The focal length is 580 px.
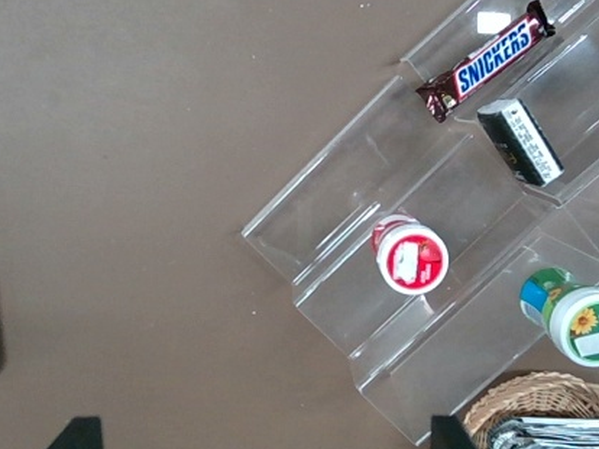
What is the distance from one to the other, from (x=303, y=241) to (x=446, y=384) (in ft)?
0.656

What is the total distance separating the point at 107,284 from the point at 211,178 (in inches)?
6.32

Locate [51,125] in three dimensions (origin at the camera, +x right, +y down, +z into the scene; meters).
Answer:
(-0.252, -0.101, 0.590)

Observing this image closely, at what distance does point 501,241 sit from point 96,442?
52.0cm

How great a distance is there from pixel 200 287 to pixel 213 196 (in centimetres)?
9.9

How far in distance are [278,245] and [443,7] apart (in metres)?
0.289

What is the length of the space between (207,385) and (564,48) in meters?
0.503

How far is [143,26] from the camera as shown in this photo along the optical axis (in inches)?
22.46

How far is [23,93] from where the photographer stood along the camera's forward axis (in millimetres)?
585

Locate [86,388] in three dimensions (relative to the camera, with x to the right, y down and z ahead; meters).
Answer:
(-0.234, 0.180, 0.636)

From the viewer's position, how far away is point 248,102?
0.580 m

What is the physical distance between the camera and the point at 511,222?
0.592 m

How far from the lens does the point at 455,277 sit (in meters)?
0.582

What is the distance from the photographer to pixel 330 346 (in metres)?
0.626

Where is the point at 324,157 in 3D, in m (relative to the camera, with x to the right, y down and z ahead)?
(0.026, -0.068, 0.584)

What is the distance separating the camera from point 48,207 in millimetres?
604

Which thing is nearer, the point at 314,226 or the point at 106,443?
the point at 314,226

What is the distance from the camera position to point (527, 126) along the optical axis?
415 millimetres

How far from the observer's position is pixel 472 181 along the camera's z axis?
0.589m

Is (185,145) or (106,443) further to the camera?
(106,443)
